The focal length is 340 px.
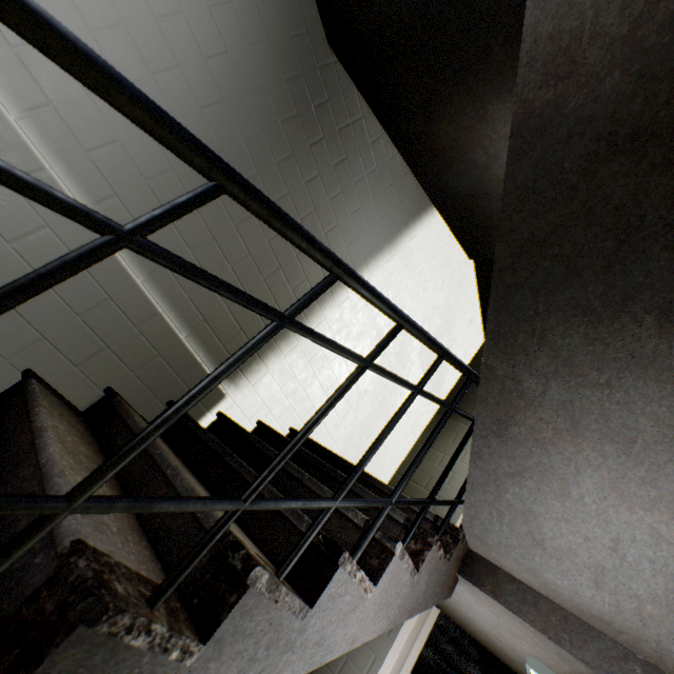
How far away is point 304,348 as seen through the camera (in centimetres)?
277

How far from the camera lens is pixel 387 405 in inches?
149

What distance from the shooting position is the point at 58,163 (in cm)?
153

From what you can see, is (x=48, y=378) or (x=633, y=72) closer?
(x=633, y=72)

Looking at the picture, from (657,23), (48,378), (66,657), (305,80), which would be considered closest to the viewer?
(66,657)

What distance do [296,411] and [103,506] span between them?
2.29m

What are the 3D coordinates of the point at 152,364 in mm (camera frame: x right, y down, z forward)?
(-1079, 163, 1968)

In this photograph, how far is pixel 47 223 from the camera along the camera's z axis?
1.54 m

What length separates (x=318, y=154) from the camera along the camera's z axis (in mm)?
2514

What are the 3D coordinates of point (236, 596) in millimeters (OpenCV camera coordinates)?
(-234, 605, 786)

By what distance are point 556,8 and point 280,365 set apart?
233cm

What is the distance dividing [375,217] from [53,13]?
89.8 inches

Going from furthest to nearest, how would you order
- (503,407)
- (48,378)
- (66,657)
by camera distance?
(48,378) → (503,407) → (66,657)

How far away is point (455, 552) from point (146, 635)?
160 centimetres

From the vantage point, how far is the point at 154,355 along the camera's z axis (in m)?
1.97

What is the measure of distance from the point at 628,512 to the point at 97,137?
9.01 feet

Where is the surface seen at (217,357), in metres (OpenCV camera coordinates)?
(-0.80, 0.14, 2.25)

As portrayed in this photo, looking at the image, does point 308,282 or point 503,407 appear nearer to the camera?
point 503,407

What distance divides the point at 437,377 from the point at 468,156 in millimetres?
2662

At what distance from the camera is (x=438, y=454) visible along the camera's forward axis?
415cm

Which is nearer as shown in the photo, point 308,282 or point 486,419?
point 486,419

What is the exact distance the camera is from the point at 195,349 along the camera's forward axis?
6.99 ft

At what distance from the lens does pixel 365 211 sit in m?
2.98
